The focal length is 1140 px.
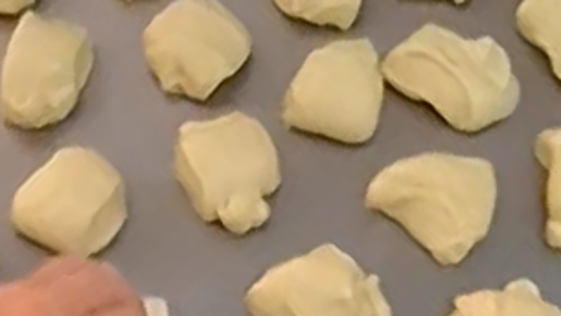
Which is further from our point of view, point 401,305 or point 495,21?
point 495,21

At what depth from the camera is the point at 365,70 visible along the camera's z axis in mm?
699

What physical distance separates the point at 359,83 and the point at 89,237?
0.623 feet

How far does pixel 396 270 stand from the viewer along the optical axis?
2.194 feet

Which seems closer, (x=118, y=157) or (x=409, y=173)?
(x=409, y=173)

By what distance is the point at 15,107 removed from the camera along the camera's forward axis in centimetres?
67.1

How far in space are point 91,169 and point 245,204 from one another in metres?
0.090

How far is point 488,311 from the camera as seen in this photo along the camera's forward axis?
618 millimetres

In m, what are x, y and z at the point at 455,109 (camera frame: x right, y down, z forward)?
(0.106, -0.030, 0.696)

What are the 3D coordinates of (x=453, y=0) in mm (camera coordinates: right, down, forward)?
(113, -102, 749)

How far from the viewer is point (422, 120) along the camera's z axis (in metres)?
0.711

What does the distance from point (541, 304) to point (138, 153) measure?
0.288m

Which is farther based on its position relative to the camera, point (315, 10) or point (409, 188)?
point (315, 10)

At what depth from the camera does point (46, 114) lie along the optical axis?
0.678 meters

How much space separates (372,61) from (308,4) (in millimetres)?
57

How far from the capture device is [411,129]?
70.8 cm

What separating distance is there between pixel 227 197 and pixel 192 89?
79 millimetres

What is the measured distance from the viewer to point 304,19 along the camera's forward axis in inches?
28.48

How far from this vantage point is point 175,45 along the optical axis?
68.8 centimetres

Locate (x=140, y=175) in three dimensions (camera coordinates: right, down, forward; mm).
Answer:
(-93, 12, 756)

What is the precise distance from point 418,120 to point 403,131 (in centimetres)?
1.2
